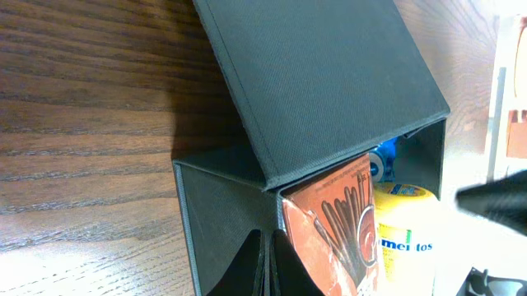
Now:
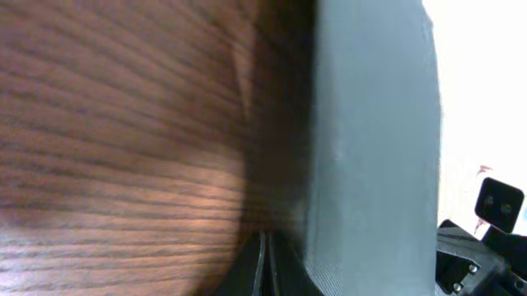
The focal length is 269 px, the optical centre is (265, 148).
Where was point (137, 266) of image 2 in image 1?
[102, 68]
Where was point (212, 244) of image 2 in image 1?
[176, 58]
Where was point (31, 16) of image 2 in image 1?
out of view
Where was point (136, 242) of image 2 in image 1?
[88, 41]
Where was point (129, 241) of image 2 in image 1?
[80, 39]
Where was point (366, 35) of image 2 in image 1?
out of view
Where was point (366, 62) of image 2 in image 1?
out of view
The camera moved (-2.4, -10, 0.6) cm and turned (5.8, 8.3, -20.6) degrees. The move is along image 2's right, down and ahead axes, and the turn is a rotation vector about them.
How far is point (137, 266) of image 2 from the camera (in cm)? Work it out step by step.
Match in image 1: (102, 68)
Lens distortion: small
Without the rotation = (102, 68) rotated by (-5.8, -8.3, 20.6) degrees = (89, 29)
Parallax in y = 29 - 266 = -237 px
Pixels from centre = 29 - 148 = -119 px
Depth = (focal length * move down - pixels from centre * move ahead) / parallax = (269 * (-10) - (-119) * 0.6) / (-237) = (-2690 - (-71.4)) / (-237) = -2618.6 / (-237) = 11.0 cm
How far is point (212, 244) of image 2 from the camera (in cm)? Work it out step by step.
Match in image 1: (176, 58)
Lens distortion: small
Without the rotation = (176, 58) rotated by (-5.8, -8.3, 20.6) degrees = (169, 51)
Parallax in y = 51 - 244 = -193 px
Pixels from centre = 51 - 148 = -97 px
Depth = (focal length * move down - pixels from centre * move ahead) / parallax = (269 * (-10) - (-97) * 0.6) / (-193) = (-2690 - (-58.2)) / (-193) = -2631.8 / (-193) = 13.6 cm
